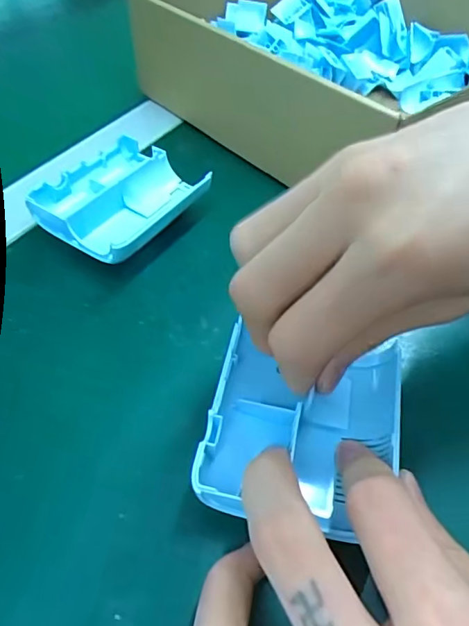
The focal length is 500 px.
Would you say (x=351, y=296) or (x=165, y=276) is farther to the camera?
(x=165, y=276)

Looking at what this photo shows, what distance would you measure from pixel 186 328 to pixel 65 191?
10.8cm

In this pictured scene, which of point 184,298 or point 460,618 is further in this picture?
point 184,298

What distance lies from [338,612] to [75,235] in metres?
0.21

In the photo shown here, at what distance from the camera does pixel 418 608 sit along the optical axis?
4.72 inches

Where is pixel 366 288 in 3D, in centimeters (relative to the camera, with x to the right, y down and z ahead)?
(3.8, -0.7, 14.5)

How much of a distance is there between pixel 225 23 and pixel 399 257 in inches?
13.05

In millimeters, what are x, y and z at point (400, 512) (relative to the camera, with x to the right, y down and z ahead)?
(47, 56, 140)

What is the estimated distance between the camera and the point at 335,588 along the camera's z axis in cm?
13.0

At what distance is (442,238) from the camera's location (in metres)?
0.14

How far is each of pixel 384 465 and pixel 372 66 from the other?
0.35 metres

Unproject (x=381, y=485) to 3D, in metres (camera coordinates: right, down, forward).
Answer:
(0.043, 0.051, 0.148)

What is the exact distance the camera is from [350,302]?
14.9 cm

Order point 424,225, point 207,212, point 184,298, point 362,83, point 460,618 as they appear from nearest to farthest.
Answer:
point 460,618
point 424,225
point 184,298
point 207,212
point 362,83

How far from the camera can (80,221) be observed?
0.26 m

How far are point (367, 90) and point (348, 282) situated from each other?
12.63 inches

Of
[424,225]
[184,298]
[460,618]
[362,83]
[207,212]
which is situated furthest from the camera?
[362,83]

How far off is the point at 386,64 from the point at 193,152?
189 millimetres

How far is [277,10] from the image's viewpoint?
0.42 metres

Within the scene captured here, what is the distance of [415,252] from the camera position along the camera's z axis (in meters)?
0.14

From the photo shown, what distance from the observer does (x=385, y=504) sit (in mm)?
142

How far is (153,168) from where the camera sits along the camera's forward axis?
0.951ft
